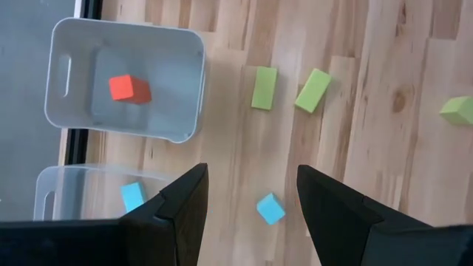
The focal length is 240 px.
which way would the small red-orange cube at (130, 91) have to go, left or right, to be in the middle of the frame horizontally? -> right
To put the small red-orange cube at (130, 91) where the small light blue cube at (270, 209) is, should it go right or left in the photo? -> right
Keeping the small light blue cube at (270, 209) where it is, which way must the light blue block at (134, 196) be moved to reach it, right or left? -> right
